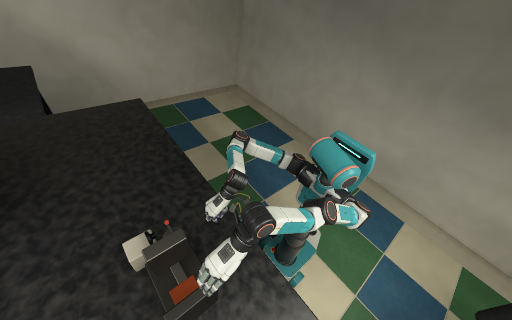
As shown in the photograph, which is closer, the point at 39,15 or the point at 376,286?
the point at 376,286

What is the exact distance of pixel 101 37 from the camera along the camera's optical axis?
8.461ft

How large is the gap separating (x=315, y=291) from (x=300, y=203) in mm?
1048

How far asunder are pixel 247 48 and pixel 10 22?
2966mm

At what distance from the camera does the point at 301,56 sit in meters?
3.01

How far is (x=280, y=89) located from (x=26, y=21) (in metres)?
3.15

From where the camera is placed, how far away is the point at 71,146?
1382mm

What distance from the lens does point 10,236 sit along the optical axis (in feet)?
3.09

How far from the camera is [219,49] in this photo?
3.70 metres

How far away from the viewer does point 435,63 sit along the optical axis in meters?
1.96

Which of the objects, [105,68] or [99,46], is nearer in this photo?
[99,46]

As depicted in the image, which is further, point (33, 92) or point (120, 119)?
point (33, 92)

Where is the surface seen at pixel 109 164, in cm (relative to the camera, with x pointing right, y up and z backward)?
(-94.3, -2.9, -132.1)

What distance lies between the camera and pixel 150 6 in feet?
8.88

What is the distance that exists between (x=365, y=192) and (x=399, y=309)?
128.7 centimetres

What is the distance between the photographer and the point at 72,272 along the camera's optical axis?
879 millimetres

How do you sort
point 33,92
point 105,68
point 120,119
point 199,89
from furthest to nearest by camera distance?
point 199,89
point 105,68
point 33,92
point 120,119

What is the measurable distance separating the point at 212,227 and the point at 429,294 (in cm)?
215.8

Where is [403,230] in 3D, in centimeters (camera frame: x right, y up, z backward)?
(168.7, -80.6, -234.6)

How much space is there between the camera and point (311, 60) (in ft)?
9.55

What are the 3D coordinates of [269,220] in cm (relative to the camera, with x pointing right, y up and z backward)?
(3.2, -14.2, -48.1)

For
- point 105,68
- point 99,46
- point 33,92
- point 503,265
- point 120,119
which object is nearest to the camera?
point 120,119

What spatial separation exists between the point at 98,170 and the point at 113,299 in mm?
778
